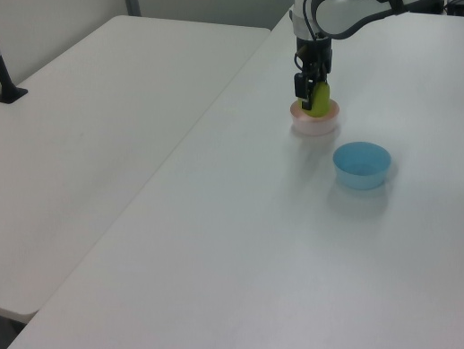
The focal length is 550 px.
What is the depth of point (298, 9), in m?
1.097
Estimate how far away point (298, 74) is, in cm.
116.1
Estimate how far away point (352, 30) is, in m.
0.982
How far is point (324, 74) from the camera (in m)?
1.238
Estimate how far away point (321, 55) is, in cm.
115.1
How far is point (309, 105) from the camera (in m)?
1.226
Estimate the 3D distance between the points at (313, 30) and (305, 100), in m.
0.170
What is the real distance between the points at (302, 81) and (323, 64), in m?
0.079
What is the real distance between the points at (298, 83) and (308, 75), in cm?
3.0
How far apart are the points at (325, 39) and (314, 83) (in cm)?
10.3
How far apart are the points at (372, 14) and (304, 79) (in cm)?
24.6
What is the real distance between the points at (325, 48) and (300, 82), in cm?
8.8
